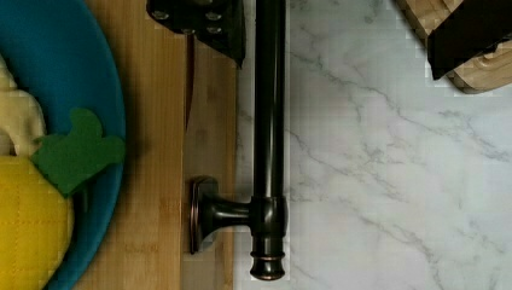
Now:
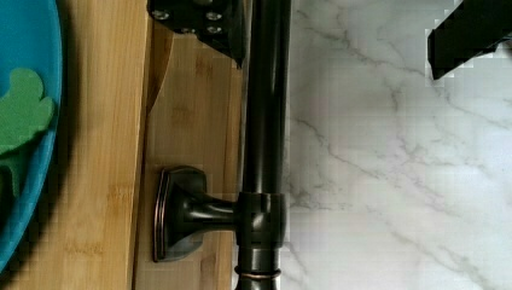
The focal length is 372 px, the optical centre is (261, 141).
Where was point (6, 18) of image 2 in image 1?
[51, 61]
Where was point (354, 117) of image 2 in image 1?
[327, 127]
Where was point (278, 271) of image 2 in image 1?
[283, 254]
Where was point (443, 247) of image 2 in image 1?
[397, 225]
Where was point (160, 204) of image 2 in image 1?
[194, 210]
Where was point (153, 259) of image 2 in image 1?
[191, 251]
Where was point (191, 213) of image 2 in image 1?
[218, 214]
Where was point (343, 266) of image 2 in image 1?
[322, 245]
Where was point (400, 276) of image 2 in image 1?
[365, 249]
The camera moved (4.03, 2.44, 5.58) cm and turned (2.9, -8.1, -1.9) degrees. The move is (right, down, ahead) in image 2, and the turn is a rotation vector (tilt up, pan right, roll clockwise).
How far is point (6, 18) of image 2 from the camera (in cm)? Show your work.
Same point in image 1: (51, 61)
Lens distortion: small
Corrected for the turn = (51, 61) rotated by (-2.9, 8.1, 1.9) degrees = (119, 79)
Parallax in x = 119 - 6 = 113 px
Pixels from centre = 119 - 261 = -142 px
Depth = (focal length × move right - pixels from centre × move ahead) / parallax = (372 × 4.03 - (-142) × 5.58) / 113 = (1499.16 - (-792.36)) / 113 = 2291.52 / 113 = 20.3 cm
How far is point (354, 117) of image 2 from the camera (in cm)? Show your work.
Same point in image 1: (327, 127)
Lens distortion: small
Corrected for the turn = (327, 127) rotated by (-2.9, 8.1, 1.9) degrees = (383, 149)
Parallax in y = 149 - 117 = 32 px
Pixels from centre = 149 - 141 = 8 px
Depth = (focal length × move down - pixels from centre × move ahead) / parallax = (372 × 2.44 - 8 × 5.58) / 32 = (907.68 - 44.64) / 32 = 863.04 / 32 = 27.0 cm
